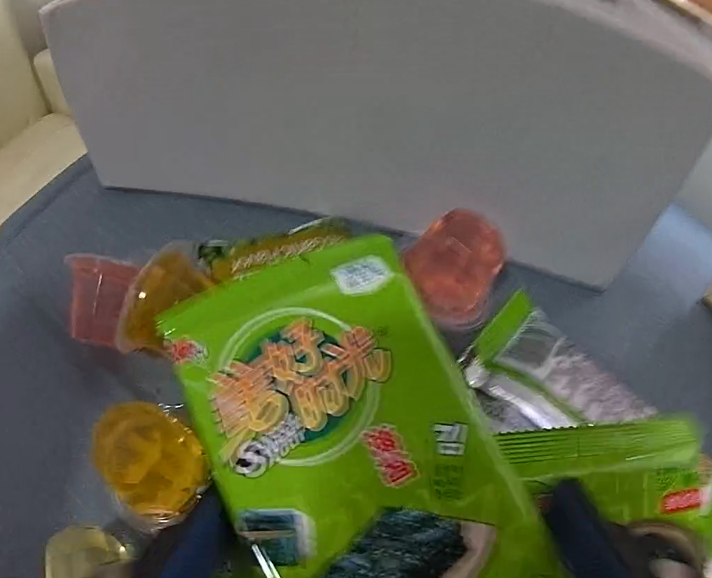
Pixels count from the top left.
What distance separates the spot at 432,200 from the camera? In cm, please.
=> I'd estimate 16.9 centimeters.
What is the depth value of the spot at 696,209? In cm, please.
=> About 29.2 centimeters from the camera.
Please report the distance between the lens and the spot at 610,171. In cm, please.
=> Close to 13.1 centimeters.
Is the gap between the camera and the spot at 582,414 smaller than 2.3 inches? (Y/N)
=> N
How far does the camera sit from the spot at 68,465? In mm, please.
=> 123 millimeters.
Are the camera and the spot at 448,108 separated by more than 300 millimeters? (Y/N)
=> N
